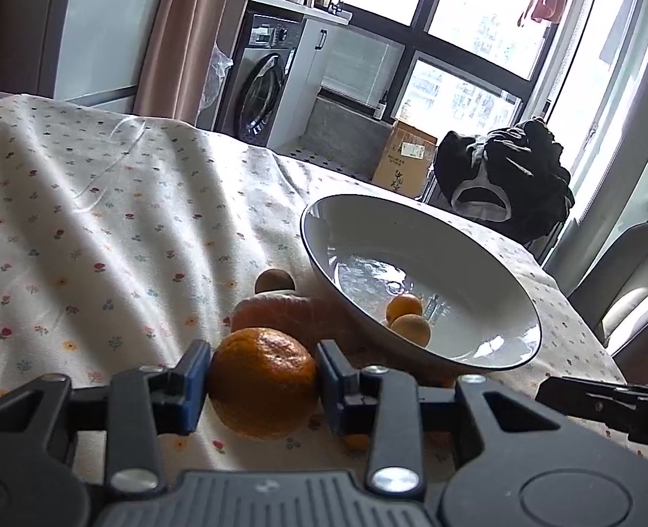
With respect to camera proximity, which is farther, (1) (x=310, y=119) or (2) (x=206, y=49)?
(1) (x=310, y=119)

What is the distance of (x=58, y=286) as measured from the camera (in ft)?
0.731

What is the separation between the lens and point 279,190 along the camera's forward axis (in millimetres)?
436

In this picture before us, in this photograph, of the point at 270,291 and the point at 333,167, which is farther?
the point at 333,167

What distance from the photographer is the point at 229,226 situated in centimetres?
33.2

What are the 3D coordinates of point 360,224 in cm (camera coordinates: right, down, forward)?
(3.1, -3.3, 38.0)

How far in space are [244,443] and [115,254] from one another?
0.488 ft

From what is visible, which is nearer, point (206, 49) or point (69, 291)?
point (69, 291)

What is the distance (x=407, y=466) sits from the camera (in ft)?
0.217

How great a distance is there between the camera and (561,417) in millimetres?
77

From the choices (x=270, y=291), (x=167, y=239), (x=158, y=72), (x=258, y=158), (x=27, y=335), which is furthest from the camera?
(x=158, y=72)

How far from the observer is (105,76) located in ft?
3.039

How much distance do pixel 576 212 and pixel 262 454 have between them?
139.0 centimetres

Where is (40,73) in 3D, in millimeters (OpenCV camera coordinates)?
(-604, -412, 756)

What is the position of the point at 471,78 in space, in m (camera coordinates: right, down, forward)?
(0.965, -1.140, 2.537)

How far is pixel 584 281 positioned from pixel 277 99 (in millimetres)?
1607

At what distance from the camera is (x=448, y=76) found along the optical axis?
8.516 ft

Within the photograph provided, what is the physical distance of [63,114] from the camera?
41.9 cm

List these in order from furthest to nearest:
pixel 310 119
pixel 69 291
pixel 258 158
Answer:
pixel 310 119
pixel 258 158
pixel 69 291

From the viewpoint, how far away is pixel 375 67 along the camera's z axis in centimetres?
270.0

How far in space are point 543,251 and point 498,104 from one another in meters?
1.634

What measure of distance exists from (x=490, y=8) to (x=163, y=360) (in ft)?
9.320

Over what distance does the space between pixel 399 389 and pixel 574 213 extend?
4.748 feet
